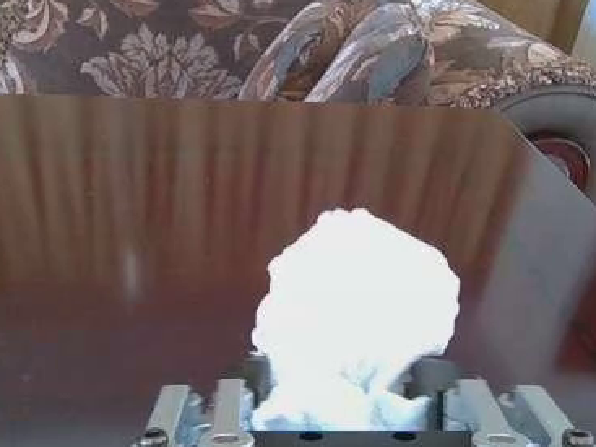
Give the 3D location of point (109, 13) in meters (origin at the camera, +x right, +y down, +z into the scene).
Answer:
(-0.356, -0.397, 1.212)

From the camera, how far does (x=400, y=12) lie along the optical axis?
3.003ft

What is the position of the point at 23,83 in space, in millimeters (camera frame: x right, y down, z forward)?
(-521, -266, 1218)

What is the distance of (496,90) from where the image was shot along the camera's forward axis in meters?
0.82

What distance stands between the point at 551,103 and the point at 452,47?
0.616 feet

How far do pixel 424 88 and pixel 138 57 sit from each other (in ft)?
2.15

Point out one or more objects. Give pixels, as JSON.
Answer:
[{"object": "white crumpled wad", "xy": [356, 316]}]

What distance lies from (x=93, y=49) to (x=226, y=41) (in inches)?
9.93

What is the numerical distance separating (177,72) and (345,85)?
1.731 ft

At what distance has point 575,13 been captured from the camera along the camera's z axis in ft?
7.49

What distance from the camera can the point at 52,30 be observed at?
3.937ft

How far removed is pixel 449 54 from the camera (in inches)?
36.85

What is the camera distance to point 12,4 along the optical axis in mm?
1203

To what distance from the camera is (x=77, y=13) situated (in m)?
1.20

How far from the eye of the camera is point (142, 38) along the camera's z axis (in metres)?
1.23
